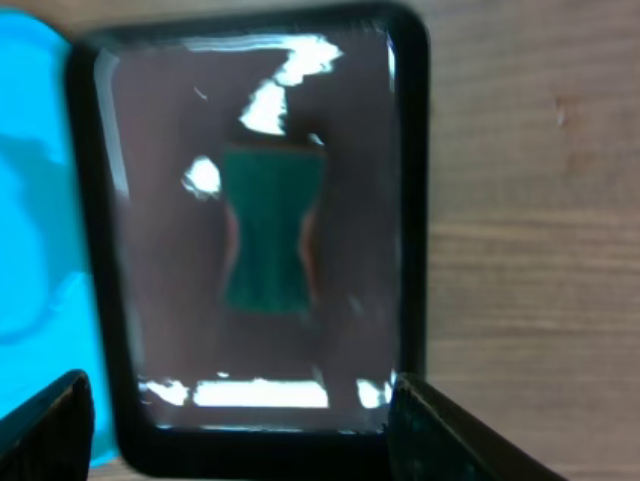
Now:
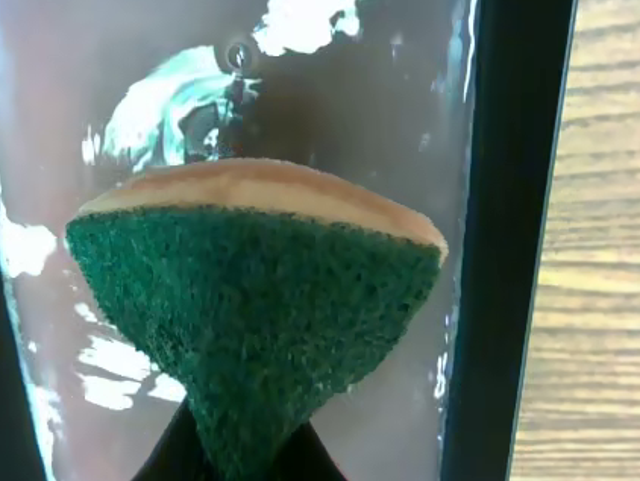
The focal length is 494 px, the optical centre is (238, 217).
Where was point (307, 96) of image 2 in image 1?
[301, 119]
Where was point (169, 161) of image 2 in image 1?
hidden
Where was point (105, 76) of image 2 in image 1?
[185, 110]
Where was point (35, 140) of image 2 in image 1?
[143, 147]
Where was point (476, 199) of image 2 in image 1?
[406, 178]
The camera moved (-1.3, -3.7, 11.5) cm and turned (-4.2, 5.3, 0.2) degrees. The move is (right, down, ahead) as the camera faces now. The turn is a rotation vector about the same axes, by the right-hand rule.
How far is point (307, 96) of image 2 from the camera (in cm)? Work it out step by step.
Same point in image 1: (301, 119)
Lens distortion: small
With the camera's turn undone = (301, 119) rotated by (4.2, -5.3, -0.2) degrees = (255, 81)
Disparity in x = 255 - 307 = -52 px
Pixels from centre = 255 - 238 = 17 px
Depth = (focal length * move right - pixels from centre * move ahead) / disparity = (494 * (-1.3) - 17 * 11.5) / (-52) = (-642.2 - 195.5) / (-52) = -837.7 / (-52) = 16.1 cm
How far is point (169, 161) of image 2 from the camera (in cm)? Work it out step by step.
Same point in image 1: hidden, so can't triangulate
Estimated depth: about 17.5 cm
